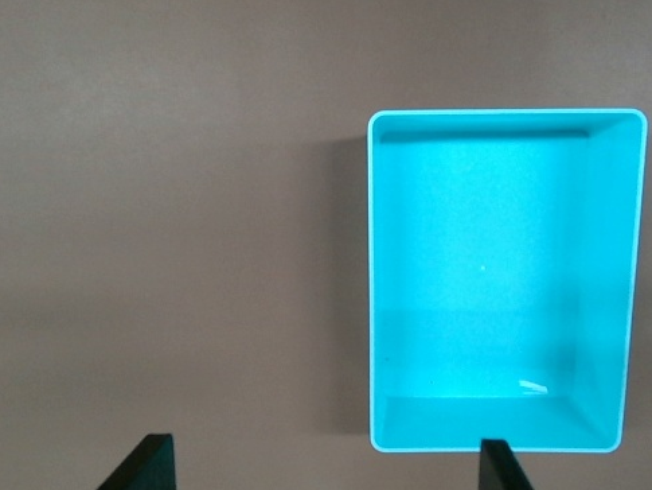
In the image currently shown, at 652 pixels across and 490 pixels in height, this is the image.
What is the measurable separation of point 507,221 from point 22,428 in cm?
61.1

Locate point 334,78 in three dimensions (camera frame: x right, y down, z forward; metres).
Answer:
(0.009, -0.171, 0.542)

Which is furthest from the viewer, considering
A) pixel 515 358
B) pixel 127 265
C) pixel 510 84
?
pixel 127 265

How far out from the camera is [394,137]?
0.54m

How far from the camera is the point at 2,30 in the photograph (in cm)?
57.3

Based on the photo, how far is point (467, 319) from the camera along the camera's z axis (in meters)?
0.56

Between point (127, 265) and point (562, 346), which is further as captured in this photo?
point (127, 265)

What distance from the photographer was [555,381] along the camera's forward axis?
55.5 centimetres

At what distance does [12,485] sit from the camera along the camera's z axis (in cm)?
64.9

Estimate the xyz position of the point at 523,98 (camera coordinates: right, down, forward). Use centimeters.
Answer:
(20.4, -15.0, 52.3)

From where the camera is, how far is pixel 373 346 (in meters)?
0.47

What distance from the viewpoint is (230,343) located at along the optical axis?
594 mm

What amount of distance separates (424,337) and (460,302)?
0.183 ft

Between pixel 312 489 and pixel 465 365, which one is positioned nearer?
pixel 465 365

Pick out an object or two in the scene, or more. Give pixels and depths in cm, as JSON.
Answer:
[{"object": "bin", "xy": [610, 133], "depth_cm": 46.9}]

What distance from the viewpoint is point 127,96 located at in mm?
568

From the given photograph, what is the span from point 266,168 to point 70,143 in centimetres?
21.5

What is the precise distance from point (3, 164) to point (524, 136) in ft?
1.84
